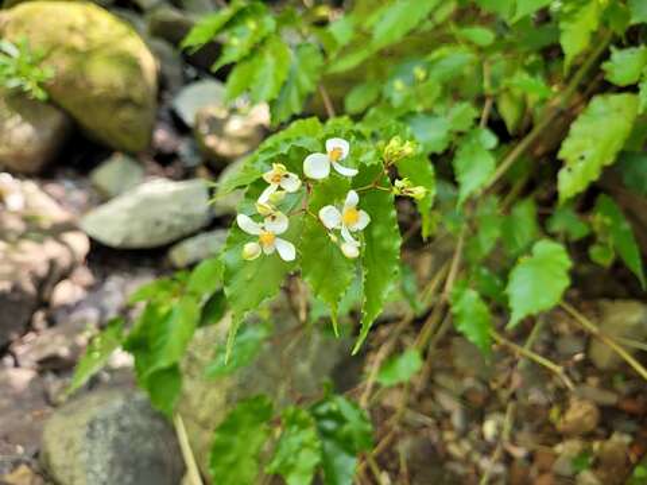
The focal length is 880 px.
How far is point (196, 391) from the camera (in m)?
0.778
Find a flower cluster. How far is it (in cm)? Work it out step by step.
Position in the image: (325, 214)
Edges: (243, 248), (356, 174)
Size in the image = √((356 − 243)² + (248 − 174)²) = 135 px
Real size ≈ 6.3 cm
Distance from the camera = focal length × real size ÷ size in the image = 880 × 6.3 ÷ 135 = 41.1 cm
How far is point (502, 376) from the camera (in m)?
0.813
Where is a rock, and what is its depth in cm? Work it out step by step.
Position in the image: (254, 376)
Edges: (178, 408), (347, 341)
Size in the image = √((347 − 178)² + (408 − 341)²) = 182 px
Real size ≈ 16.3 cm
Distance from the camera = focal length × real size ÷ size in the image = 880 × 16.3 ÷ 182 = 78.8 cm
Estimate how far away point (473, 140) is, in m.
0.642
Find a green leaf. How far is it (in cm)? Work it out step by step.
Position in the image: (378, 251)
Edges: (356, 352), (380, 167)
Size in the image = √((380 − 356)² + (352 − 167)²) = 187 px
Real size ≈ 8.8 cm
Distance from the camera = focal length × real size ÷ size in the image = 880 × 8.8 ÷ 187 = 41.4 cm
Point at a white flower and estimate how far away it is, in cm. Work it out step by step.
Position in the image: (347, 222)
Edges: (347, 194), (353, 257)
Size in the image = √((353 − 347)² + (257 − 194)²) = 63 px
Real size ≈ 3.0 cm
Distance from the camera = focal length × real size ÷ size in the image = 880 × 3.0 ÷ 63 = 41.9 cm
